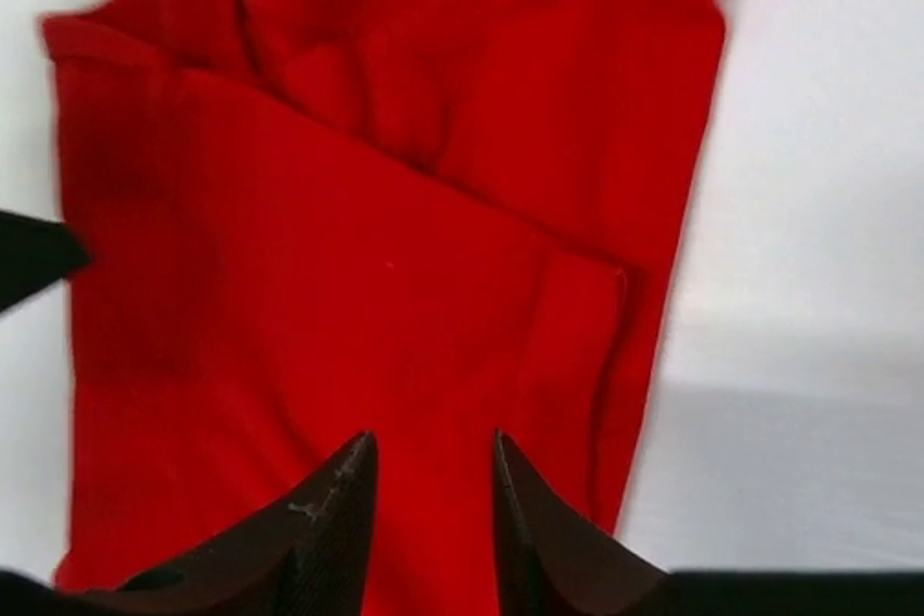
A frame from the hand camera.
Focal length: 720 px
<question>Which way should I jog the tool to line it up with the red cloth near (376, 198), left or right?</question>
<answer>Left.</answer>
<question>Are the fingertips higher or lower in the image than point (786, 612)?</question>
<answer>Higher.</answer>
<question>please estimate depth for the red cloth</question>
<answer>234 mm.</answer>
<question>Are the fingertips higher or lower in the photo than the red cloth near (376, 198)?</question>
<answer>Lower.</answer>
